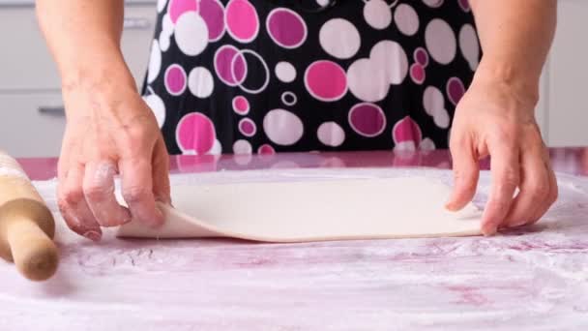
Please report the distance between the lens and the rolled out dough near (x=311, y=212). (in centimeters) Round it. 104 cm
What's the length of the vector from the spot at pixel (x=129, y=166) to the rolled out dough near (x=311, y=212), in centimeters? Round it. 17 cm
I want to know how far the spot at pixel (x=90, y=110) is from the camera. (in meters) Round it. 1.01 m
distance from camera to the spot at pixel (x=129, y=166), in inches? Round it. 38 in
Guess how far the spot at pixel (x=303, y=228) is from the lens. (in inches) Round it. 39 in
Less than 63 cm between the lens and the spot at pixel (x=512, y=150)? no
